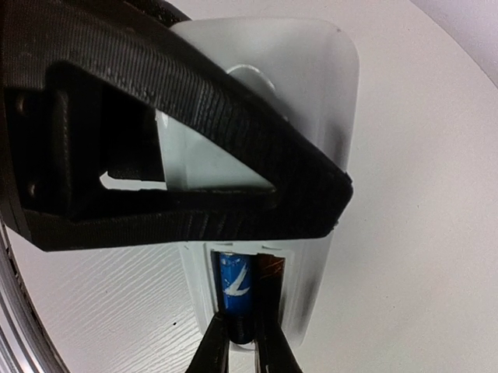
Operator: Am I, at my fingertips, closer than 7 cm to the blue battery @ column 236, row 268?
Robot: yep
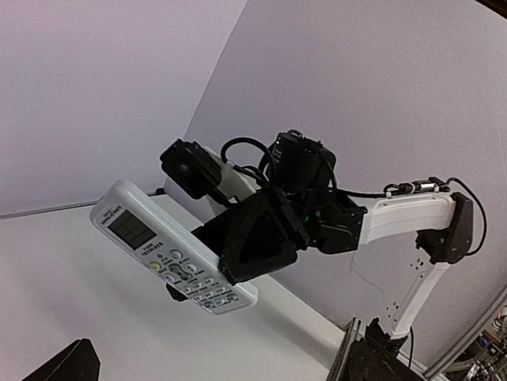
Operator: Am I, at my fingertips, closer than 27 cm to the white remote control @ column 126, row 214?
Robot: yep
